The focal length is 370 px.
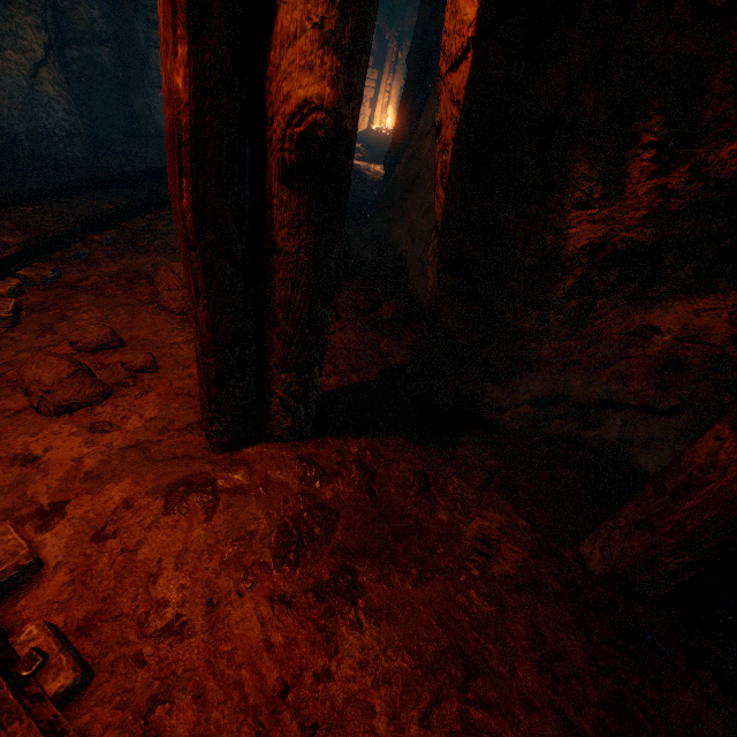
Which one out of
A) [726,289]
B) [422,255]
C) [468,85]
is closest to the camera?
[468,85]

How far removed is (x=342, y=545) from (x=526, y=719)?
0.82 meters

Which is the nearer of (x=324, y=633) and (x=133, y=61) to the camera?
(x=324, y=633)

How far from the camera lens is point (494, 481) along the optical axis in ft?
6.72

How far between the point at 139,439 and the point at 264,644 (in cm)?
108

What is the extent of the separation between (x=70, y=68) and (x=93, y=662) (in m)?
7.43

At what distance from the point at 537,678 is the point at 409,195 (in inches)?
159

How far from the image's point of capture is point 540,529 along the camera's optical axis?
1.85 m

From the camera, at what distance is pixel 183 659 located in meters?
1.18

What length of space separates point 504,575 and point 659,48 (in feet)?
6.34

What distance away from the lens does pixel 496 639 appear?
1353 mm

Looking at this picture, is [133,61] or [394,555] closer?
[394,555]

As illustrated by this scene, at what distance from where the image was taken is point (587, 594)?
1.56m

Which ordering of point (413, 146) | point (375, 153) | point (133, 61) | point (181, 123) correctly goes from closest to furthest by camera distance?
1. point (181, 123)
2. point (413, 146)
3. point (133, 61)
4. point (375, 153)

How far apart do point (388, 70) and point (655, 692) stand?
48.4ft

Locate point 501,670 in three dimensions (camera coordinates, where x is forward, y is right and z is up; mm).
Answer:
(1284, 464, -1053)

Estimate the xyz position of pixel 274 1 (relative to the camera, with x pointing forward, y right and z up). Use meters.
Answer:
(0.87, -0.22, 0.86)

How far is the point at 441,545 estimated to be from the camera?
170 centimetres

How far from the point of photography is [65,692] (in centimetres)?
100

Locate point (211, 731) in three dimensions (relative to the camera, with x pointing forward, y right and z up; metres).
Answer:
(1.08, -0.46, -1.07)

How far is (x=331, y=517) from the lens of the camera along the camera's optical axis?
1.62 metres

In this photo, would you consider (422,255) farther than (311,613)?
Yes

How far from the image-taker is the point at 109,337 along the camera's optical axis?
2182 millimetres
